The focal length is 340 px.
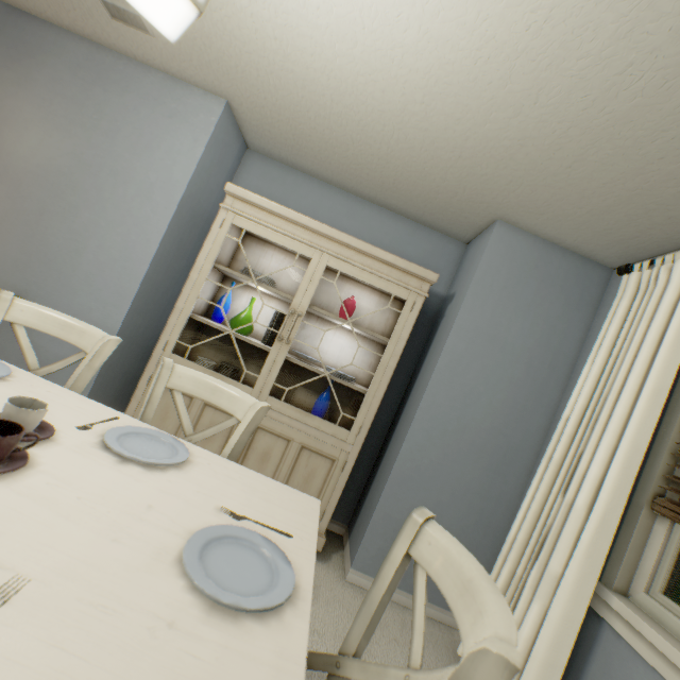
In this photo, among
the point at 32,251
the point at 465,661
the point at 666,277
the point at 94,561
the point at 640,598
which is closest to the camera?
the point at 465,661

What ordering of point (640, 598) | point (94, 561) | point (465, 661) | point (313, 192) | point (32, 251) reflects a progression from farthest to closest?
point (313, 192) > point (32, 251) > point (640, 598) > point (94, 561) > point (465, 661)

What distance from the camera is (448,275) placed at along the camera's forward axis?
2.74 m

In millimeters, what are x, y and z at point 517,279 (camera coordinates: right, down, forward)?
(1162, -392, 2221)

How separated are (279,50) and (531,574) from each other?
2.75 metres

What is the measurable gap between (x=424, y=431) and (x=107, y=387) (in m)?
2.13

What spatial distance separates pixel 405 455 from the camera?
7.09 feet

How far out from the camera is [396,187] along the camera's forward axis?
2.38m

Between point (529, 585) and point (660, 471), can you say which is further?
point (529, 585)

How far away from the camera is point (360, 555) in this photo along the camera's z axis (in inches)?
83.8

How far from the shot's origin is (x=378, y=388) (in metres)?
2.19

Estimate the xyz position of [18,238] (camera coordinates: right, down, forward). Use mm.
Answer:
(-2057, -649, 2176)

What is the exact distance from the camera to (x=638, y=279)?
5.79 ft

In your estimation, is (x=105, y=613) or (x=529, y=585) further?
(x=529, y=585)

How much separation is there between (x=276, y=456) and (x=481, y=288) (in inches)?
67.5

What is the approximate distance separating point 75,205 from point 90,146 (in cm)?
40

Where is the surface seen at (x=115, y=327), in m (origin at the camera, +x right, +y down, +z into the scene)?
(-1.43, -0.08, 2.16)

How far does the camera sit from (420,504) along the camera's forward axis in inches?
84.6

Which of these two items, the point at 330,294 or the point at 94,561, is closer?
the point at 94,561

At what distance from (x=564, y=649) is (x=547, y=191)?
2.09 meters

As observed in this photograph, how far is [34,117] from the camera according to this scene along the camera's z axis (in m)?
2.21

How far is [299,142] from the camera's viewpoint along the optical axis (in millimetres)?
2363

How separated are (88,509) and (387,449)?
2020 millimetres
